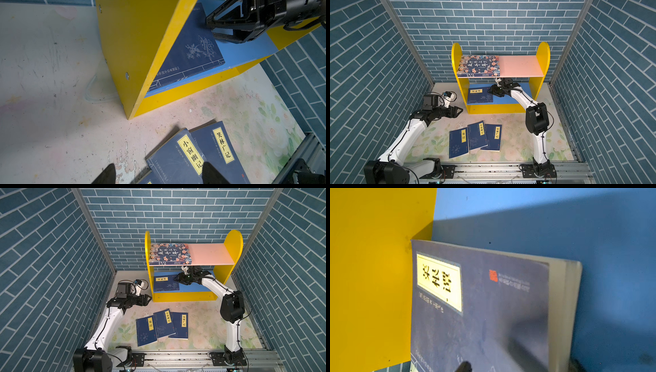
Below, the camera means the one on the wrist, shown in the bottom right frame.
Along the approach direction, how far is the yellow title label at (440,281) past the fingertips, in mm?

78 millimeters

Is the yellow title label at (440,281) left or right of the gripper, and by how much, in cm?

Left 6.2 centimeters

